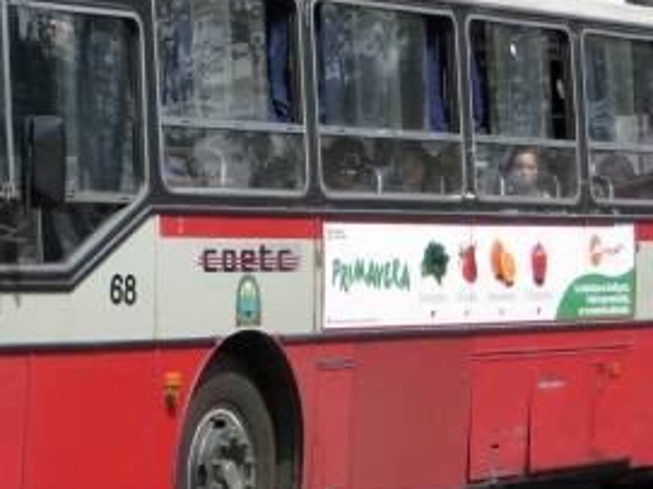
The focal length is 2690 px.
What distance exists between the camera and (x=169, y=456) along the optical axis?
11.8 m

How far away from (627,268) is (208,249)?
13.7 feet

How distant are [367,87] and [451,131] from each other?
765 mm

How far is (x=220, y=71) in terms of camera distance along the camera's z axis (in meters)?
12.4

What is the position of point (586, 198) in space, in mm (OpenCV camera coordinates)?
(1469, -260, 15360)

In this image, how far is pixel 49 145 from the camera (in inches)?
426

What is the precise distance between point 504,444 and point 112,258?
3700 millimetres

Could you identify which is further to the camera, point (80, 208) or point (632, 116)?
point (632, 116)

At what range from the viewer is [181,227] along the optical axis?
39.3 ft

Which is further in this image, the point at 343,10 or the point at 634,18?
the point at 634,18

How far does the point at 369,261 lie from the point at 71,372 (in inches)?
100

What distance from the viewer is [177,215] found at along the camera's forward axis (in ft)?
39.2

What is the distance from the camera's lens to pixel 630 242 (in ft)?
51.5

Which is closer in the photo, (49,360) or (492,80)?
(49,360)

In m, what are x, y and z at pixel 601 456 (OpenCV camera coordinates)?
(1.55, 1.20, 15.46)

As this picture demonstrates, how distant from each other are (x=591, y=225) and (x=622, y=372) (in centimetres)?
95

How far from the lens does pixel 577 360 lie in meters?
15.2

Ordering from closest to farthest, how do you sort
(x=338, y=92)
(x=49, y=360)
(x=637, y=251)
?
1. (x=49, y=360)
2. (x=338, y=92)
3. (x=637, y=251)

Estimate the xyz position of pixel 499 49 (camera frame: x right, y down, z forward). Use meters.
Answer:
(0.94, -1.06, 14.67)

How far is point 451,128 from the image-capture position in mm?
14084

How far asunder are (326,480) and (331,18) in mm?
2266

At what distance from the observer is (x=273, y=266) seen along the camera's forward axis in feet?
41.5

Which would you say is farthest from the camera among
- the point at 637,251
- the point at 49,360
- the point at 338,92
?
the point at 637,251
